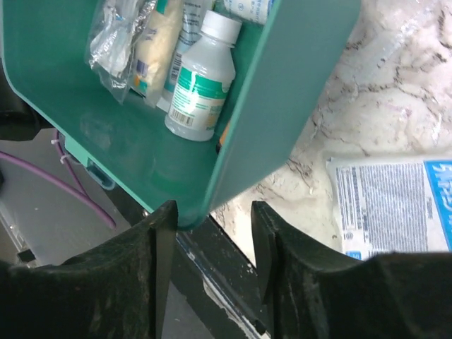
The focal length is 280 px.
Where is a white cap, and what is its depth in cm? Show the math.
Position in the image: (223, 28)
Endpoints: (203, 20), (238, 34)
Size in pixels = √((238 − 203)² + (34 − 20)²) = 38 px
Physical size ≈ 2.8 cm
Distance from the camera = focal length × physical size / size in pixels = 280 × 2.8 / 38 = 20.6 cm
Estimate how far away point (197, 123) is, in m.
0.234
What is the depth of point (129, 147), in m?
0.200
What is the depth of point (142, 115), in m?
0.244
